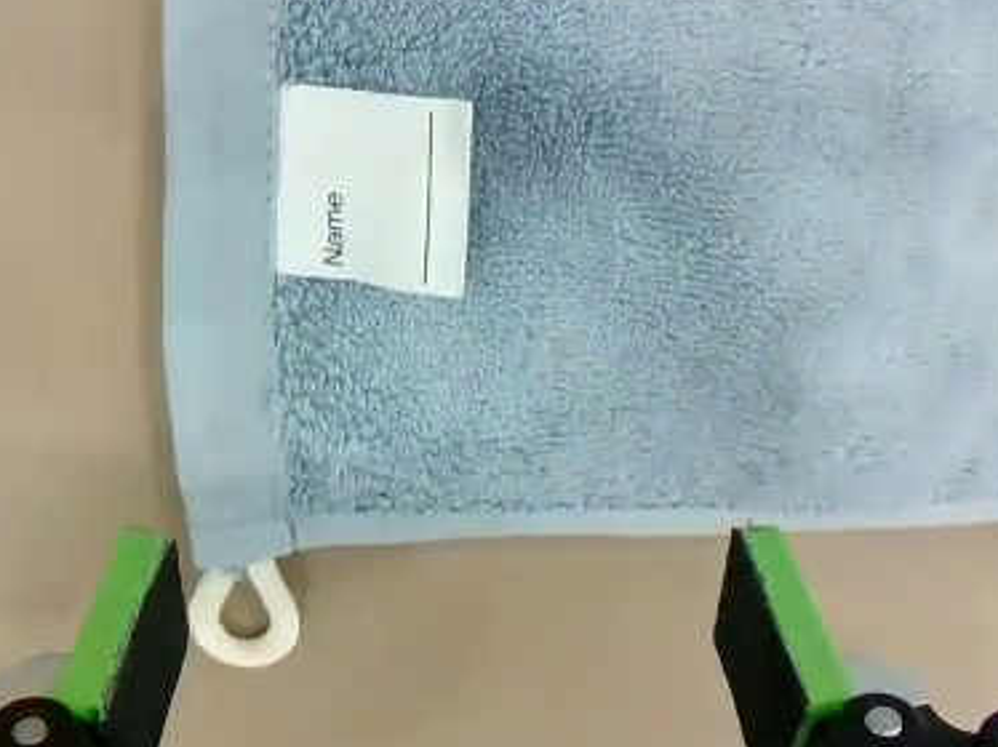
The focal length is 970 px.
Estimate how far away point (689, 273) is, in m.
0.168
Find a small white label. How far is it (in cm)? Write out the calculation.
Location: (372, 204)
Edge pixels: (279, 184), (468, 198)
Size in pixels = sqrt((468 - 279)**2 + (198 - 184)**2) = 190 px
Actual size ~ 3.1 cm
Depth = focal length * actual size / size in pixels = 970 * 3.1 / 190 = 15.8 cm
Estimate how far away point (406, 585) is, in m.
0.189
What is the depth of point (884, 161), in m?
0.164
